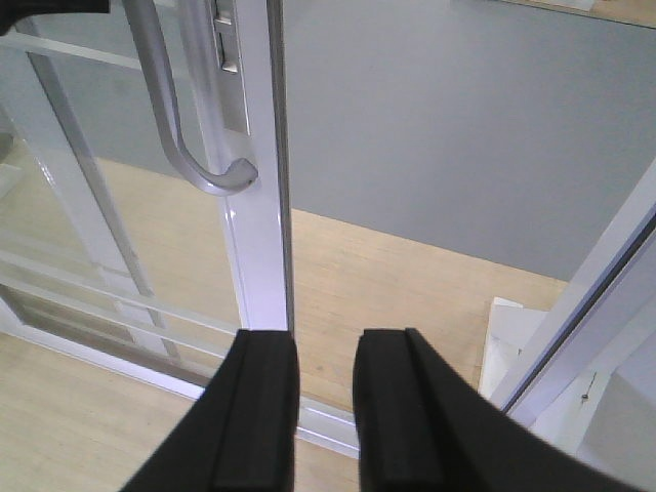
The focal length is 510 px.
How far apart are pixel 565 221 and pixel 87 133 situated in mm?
1394

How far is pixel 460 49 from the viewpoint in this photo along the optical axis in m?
1.810

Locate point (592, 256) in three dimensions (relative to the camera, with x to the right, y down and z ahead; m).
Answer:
(0.217, 0.023, 0.420)

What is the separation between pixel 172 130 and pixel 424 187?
4.159 ft

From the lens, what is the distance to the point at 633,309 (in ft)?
1.409

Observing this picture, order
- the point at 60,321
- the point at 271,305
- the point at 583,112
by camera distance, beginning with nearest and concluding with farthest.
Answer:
the point at 271,305, the point at 60,321, the point at 583,112

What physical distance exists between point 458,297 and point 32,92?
107.1 cm

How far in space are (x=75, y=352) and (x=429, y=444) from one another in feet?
4.119

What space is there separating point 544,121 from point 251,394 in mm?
1787

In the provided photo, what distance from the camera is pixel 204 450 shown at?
75 millimetres

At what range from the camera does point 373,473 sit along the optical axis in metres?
0.077

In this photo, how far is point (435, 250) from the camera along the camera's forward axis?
4.689 feet

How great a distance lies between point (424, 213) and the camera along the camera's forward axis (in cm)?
154.5

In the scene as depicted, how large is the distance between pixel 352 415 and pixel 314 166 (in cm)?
82.7

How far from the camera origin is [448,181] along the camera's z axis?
1644 mm

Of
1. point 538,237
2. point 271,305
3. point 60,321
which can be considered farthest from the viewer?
point 538,237

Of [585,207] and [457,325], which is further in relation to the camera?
[585,207]

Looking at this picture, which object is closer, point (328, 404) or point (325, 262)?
point (328, 404)

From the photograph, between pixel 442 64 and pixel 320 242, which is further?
pixel 442 64

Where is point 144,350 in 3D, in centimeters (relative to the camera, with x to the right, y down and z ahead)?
(-38.1, 25.1, 106.0)

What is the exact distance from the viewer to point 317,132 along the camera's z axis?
1751 mm

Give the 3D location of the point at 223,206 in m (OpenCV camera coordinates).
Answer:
(-0.113, -0.025, 0.553)

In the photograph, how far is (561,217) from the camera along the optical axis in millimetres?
1560
